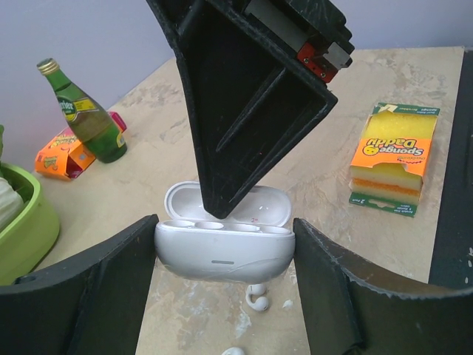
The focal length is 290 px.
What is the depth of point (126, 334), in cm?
10.5
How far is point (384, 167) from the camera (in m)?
0.298
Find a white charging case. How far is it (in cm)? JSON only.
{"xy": [245, 247], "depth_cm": 12.7}
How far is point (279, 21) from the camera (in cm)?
11.3
